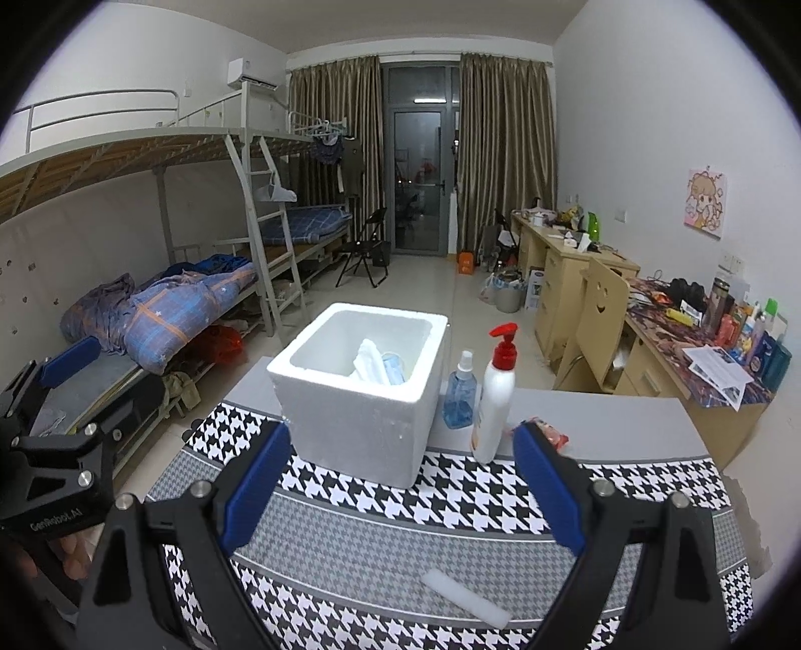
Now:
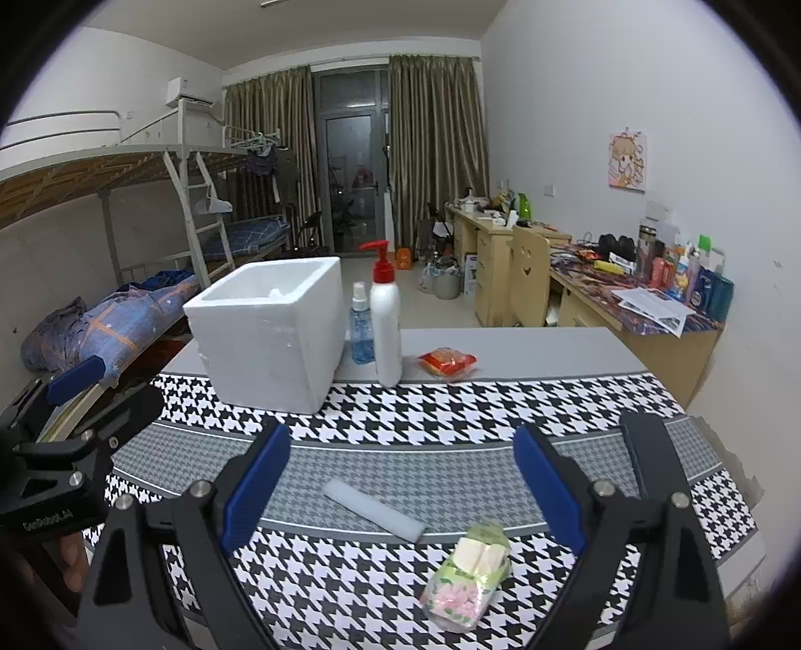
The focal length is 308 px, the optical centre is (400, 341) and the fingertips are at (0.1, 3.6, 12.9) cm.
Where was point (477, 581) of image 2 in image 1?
out of view
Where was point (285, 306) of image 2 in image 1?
[405, 404]
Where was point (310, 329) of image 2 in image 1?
[421, 412]
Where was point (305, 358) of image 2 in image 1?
[414, 448]
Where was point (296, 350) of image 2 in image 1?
[408, 442]
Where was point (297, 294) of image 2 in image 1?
[416, 389]
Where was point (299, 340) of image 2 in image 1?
[413, 434]
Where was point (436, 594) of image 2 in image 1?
out of view
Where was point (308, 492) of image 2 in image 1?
[404, 577]
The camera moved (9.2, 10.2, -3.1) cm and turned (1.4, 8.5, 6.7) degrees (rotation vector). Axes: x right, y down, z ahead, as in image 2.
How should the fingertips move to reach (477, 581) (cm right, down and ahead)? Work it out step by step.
In image 1: out of view, so can't triangulate
Estimated depth ≈ 17.1 cm
Right of the camera ≈ 5.7 cm
Down from the camera ≈ 17.8 cm
From the fingertips = (right, down, depth) − fingertips = (5.7, 17.8, 17.1) − (0.1, 3.6, 12.9) = (5.6, 14.2, 4.2) cm
Would closing now pinch that exact spot? no
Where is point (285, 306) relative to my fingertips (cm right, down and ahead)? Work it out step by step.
In image 1: (405, 404)
Lens distortion: small
Without the rotation = (405, 404) rotated by (-1.4, -8.5, -6.7) degrees = (367, 414)
Parallax in y = 414 − 306 = 108 px
Pixels from centre = 414 − 341 = 73 px
Depth = (focal length × move down − pixels from centre × move ahead) ÷ parallax = (308 × 10.2 − 73 × (-3.1)) ÷ 108 = (3141.6 − (-226.3)) ÷ 108 = 3367.9 ÷ 108 = 31.2 cm
Right of the camera ≈ -12.3 cm
Down from the camera ≈ -3.7 cm
From the fingertips = (right, down, depth) − fingertips = (-12.3, -3.7, 31.2) − (0.1, 3.6, 12.9) = (-12.4, -7.3, 18.3) cm
Would closing now pinch that exact spot? no
